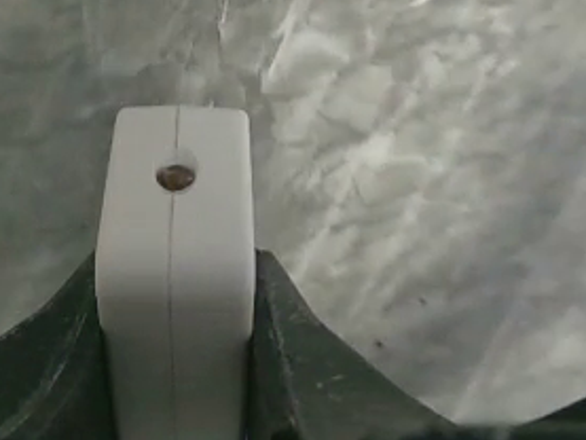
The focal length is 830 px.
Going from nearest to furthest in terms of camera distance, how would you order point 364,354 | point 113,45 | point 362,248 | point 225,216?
point 225,216, point 113,45, point 362,248, point 364,354

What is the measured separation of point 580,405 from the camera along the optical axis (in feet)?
0.68

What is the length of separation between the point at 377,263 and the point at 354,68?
6.1cm

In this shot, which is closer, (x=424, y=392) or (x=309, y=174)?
(x=309, y=174)

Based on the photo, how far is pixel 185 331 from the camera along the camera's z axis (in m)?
0.10

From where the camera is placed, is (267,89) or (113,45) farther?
(267,89)

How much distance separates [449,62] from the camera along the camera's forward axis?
225mm

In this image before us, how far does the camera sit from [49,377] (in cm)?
8.7

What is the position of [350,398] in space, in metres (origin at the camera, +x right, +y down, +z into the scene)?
(0.006, 0.018, 0.087)

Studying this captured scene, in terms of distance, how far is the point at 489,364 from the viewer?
11.78 inches

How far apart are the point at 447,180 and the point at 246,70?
83 mm

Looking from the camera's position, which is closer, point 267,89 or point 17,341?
point 17,341

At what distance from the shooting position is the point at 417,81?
0.22 m

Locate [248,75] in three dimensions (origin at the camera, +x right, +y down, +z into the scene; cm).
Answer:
(-1.0, -3.3, 18.7)

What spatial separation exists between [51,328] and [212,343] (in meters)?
0.02

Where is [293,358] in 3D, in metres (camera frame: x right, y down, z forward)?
(0.000, 0.016, 0.098)

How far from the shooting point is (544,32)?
0.24m

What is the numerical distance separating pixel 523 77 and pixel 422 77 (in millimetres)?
42

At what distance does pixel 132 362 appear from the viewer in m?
0.11

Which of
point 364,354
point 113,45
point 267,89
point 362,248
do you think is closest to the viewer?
point 113,45

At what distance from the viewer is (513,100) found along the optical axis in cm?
24.8

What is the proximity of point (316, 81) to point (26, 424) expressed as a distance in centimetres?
13.9

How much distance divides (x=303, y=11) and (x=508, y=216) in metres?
0.12
